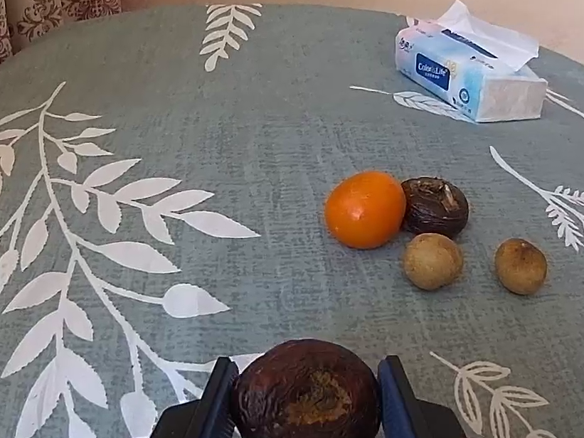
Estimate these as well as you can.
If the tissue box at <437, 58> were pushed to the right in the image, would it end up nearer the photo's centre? no
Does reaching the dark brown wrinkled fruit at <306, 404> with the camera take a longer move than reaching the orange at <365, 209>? no
